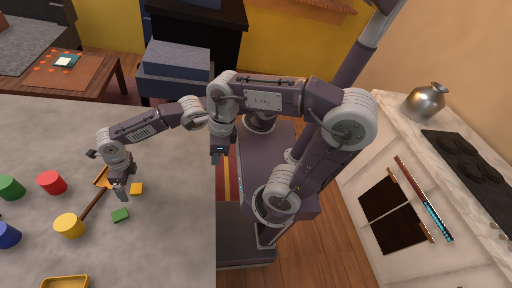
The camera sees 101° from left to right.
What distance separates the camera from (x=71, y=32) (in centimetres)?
208.6

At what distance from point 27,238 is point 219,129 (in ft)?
2.501

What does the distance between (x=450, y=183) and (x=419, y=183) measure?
195mm

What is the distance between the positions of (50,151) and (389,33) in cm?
315.0

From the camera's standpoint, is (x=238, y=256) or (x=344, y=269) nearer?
(x=238, y=256)

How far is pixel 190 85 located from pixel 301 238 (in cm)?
157.4

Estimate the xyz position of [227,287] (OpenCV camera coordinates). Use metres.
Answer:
(-0.185, 0.930, 1.375)

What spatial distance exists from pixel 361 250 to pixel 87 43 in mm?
3690

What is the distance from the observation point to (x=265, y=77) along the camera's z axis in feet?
1.344

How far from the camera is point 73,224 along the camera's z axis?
0.675 metres

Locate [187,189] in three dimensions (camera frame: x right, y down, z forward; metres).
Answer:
(-0.298, 0.198, 0.924)

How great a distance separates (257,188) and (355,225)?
1572 mm

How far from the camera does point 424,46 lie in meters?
2.053

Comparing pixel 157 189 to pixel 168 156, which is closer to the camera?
pixel 157 189

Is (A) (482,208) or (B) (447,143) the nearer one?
(A) (482,208)

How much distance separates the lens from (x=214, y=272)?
0.751 m

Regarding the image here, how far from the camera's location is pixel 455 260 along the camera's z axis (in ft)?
3.768

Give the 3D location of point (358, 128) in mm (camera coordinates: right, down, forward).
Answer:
(167, -25, 345)

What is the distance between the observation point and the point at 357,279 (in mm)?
1599

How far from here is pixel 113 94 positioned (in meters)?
2.178

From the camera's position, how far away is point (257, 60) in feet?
9.933

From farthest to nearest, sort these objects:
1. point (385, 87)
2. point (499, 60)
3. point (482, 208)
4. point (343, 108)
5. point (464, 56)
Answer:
point (385, 87)
point (464, 56)
point (499, 60)
point (482, 208)
point (343, 108)

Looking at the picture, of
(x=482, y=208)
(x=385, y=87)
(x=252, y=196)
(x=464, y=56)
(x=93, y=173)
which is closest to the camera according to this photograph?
(x=252, y=196)
